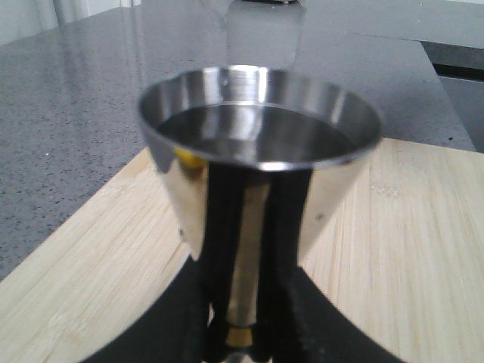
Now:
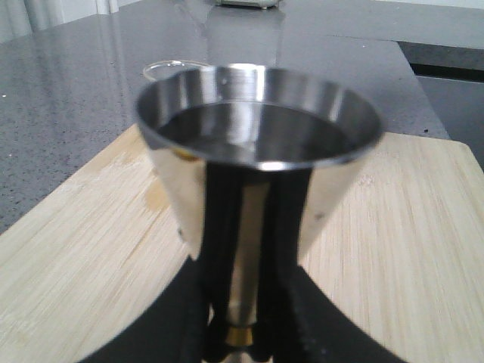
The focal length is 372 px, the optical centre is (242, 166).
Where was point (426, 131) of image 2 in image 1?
[450, 139]
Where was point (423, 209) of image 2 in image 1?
[449, 223]
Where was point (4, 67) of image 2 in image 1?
[34, 62]
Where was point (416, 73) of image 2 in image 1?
[439, 74]
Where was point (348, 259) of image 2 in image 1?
[377, 273]
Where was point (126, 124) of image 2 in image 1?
hidden
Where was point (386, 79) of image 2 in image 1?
[409, 82]
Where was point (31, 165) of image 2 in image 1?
[68, 164]
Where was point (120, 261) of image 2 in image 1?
[161, 266]
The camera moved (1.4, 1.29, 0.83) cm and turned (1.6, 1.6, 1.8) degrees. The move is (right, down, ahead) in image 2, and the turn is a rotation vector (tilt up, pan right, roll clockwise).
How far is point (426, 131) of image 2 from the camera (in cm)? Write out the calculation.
Match in image 1: (450, 139)
Lens distortion: small
With the camera's turn undone = (450, 139) rotated by (-1.6, -1.6, -1.8) degrees = (435, 144)
Disparity in y = 144 - 131 = 13 px
Pixels from centre = 144 - 166 = -22 px
Depth = (focal length * move down - pixels from centre * move ahead) / disparity = (372 * 1.29 - (-22) * 0.83) / 13 = (479.88 - (-18.26)) / 13 = 498.14 / 13 = 38.3 cm
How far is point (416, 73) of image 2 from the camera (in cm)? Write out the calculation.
Match in image 1: (439, 74)
Lens distortion: small
With the camera's turn undone = (439, 74) rotated by (-1.6, -1.6, -1.8) degrees = (422, 80)
Disparity in y = 80 - 73 = 7 px, too small to triangulate
Estimated depth ≈ 77.4 cm
